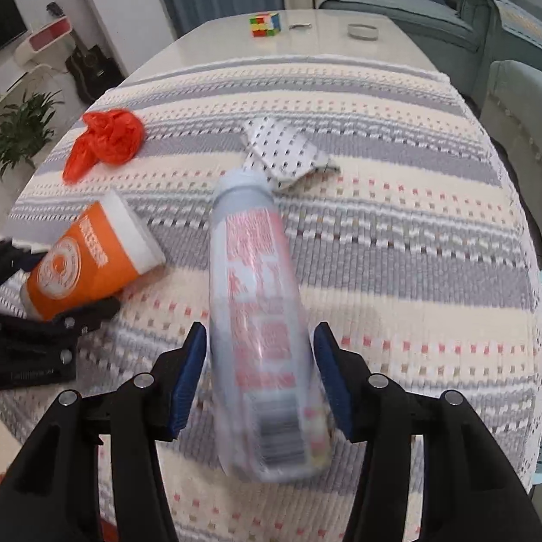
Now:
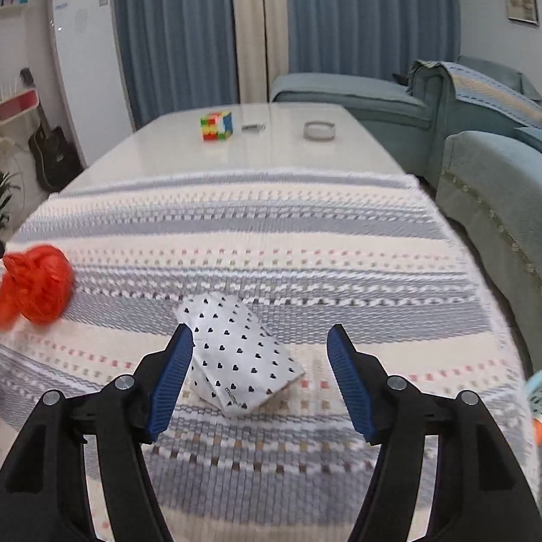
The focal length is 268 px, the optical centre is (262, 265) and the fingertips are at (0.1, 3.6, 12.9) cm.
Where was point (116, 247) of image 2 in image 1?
[183, 106]
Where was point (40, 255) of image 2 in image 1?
[117, 113]
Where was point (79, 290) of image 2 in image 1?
[150, 138]
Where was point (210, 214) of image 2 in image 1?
[264, 82]
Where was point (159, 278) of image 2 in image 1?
[223, 120]
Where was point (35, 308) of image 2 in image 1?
[113, 151]
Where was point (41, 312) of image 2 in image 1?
[118, 153]
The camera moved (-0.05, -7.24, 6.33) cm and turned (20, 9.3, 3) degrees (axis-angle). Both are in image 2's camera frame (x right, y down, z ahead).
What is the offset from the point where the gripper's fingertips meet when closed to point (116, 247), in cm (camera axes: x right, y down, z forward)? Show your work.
Same point in image 1: (183, 106)
Lens distortion: too large to triangulate
Depth by eye ≈ 27.3 cm
Right of the camera ≈ -16.7 cm
Down from the camera ≈ -2.1 cm
Offset = (right, down, depth) - fingertips = (-16.7, -2.1, 27.3) - (0.1, 3.6, 12.9) = (-16.8, -5.7, 14.4) cm
Between the fingers? no
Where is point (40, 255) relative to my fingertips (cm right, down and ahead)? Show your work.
Same point in image 1: (117, 113)
Lens distortion: too large to triangulate
Depth by eye ≈ 20.1 cm
Right of the camera ≈ -22.6 cm
Down from the camera ≈ -1.0 cm
Offset = (right, down, depth) - fingertips = (-22.6, -1.0, 20.1) - (0.1, 3.6, 12.9) = (-22.7, -4.6, 7.2) cm
Between the fingers? no
